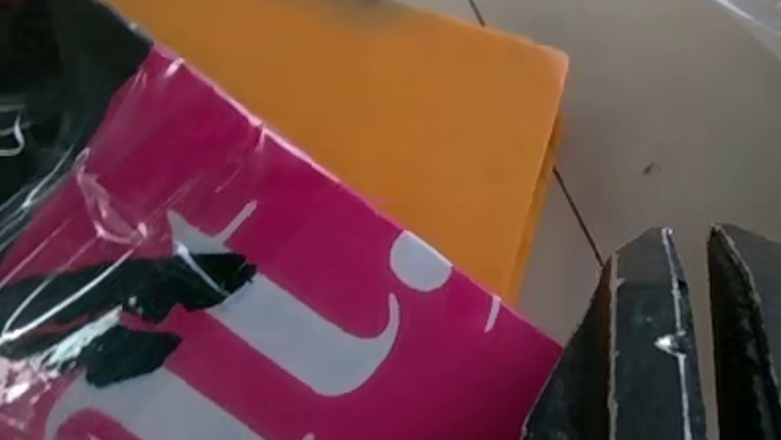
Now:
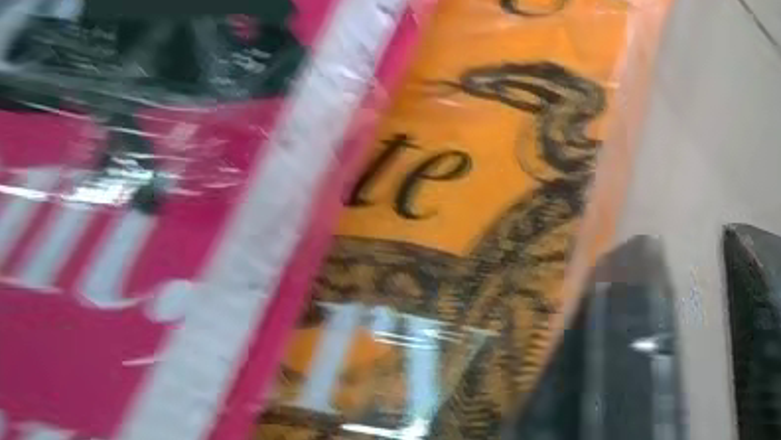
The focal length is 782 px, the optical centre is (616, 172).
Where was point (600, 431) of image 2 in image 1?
on the gripper
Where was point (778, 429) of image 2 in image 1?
on the gripper
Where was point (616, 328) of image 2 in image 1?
on the gripper
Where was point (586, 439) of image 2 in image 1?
on the gripper
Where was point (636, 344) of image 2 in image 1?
on the gripper
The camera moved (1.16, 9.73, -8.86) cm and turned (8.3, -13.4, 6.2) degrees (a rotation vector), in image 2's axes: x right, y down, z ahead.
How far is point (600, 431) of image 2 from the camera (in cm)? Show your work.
Match in image 1: it moves with the camera, so can't triangulate
Estimated depth ≈ 6.2 cm
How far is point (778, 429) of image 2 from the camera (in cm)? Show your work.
Match in image 1: it moves with the camera, so can't triangulate
Estimated depth ≈ 6.6 cm
